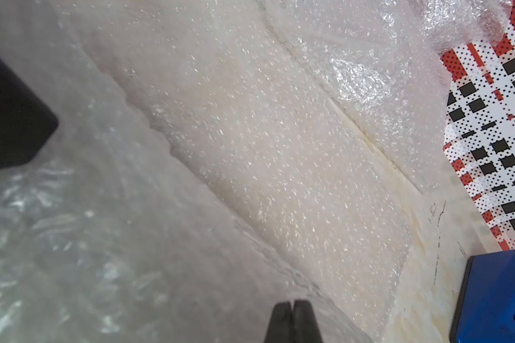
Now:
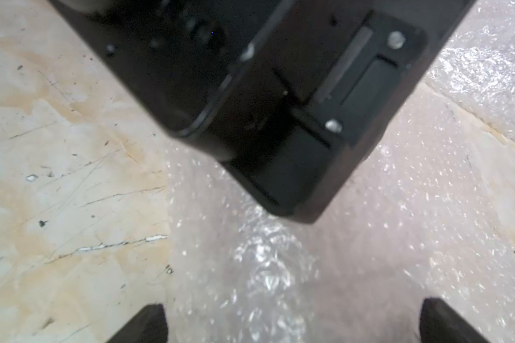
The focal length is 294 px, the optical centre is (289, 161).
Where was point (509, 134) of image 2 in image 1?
[378, 143]
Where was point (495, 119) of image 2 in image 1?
[369, 129]
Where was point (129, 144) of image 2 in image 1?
out of view
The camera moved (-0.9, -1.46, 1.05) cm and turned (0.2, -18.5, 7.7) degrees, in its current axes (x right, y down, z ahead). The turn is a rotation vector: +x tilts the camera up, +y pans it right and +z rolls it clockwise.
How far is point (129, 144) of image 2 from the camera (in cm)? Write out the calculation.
Same point in image 1: out of view, so can't triangulate
Depth ≈ 15.9 cm
